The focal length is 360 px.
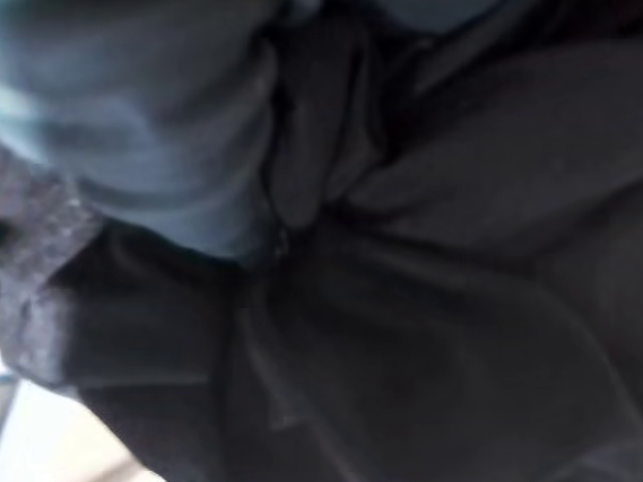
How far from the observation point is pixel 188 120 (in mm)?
63

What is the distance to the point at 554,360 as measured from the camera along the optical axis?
0.326 ft

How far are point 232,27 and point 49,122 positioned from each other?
1.38 inches

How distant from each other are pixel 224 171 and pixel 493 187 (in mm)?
66

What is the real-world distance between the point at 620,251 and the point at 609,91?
0.042 metres

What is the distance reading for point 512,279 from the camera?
4.06 inches

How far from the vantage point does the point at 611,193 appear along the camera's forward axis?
0.098 m

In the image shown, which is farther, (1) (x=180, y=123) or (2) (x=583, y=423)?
(2) (x=583, y=423)

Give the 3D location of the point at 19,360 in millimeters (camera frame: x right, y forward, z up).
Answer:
(-74, 82, -29)

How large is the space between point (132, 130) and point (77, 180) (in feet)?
0.066

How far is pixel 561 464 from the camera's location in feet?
0.308

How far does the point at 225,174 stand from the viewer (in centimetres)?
7.4

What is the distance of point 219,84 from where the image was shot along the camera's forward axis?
0.062 metres

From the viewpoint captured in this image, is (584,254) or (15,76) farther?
(584,254)

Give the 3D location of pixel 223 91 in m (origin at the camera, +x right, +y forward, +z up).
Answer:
(-0.018, 0.064, 0.026)

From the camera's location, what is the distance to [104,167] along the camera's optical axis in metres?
0.069

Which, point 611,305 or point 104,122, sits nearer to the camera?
point 104,122

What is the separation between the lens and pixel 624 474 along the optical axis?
10.3cm

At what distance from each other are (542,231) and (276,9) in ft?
0.280

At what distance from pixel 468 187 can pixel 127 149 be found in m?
0.078

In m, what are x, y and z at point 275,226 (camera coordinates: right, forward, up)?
(-0.011, 0.087, 0.004)
